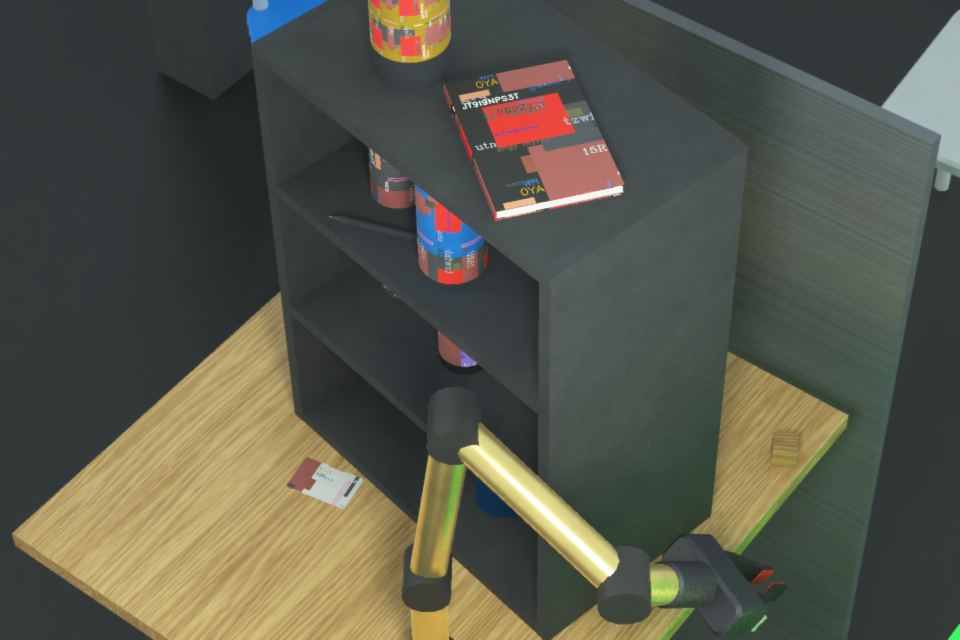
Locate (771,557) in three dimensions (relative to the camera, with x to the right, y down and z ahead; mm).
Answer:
(450, 366, 3455)

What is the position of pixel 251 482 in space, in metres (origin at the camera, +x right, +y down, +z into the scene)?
(-0.296, 0.211, 2.903)

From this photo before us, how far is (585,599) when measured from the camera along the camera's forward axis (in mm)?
2735

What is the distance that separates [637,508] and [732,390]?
36.3 cm

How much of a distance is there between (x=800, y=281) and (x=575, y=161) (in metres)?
0.745

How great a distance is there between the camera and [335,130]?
8.749 ft

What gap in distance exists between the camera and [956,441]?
4089 millimetres

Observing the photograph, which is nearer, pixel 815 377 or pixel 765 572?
pixel 765 572

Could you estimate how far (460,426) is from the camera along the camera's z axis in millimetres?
2323

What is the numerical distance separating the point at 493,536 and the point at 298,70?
68.3 centimetres

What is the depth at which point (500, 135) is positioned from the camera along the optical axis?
7.799 ft

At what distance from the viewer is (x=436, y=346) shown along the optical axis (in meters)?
2.753

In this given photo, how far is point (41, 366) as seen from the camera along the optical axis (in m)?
4.246

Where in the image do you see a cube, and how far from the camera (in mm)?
[784,450], 2883 mm

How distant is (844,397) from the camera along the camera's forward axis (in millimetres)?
3100

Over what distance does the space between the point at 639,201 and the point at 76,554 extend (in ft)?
3.088

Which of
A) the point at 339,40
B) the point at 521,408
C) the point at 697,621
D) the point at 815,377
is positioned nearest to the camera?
the point at 339,40

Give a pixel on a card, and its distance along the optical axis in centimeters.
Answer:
(325, 482), 290.0 centimeters

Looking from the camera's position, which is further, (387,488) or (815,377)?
(815,377)
